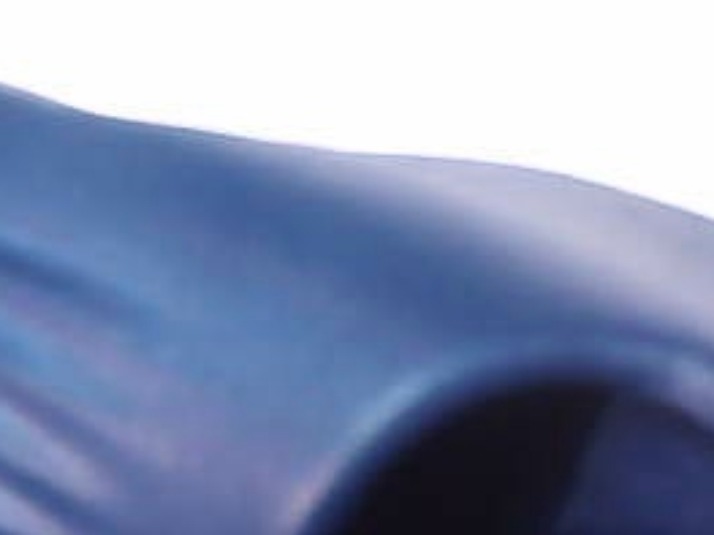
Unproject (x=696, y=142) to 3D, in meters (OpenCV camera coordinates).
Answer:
(0.039, -0.014, 0.152)

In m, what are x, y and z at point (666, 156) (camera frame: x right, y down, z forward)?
(0.037, -0.013, 0.156)

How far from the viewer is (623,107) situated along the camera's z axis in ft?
0.538

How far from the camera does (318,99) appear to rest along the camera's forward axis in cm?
22.6

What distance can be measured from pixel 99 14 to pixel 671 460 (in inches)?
9.47

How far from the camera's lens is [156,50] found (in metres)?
0.290

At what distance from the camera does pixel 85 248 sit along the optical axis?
103mm

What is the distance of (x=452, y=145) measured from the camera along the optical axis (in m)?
0.191

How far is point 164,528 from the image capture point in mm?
94

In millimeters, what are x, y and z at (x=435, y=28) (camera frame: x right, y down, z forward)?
(12, -37, 202)

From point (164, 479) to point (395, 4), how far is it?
0.443ft

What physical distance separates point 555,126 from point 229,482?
0.093 metres

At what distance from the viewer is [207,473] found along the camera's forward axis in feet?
0.311

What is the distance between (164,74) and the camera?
282 millimetres

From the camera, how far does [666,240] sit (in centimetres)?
14.1

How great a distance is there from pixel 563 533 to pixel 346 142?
0.107m
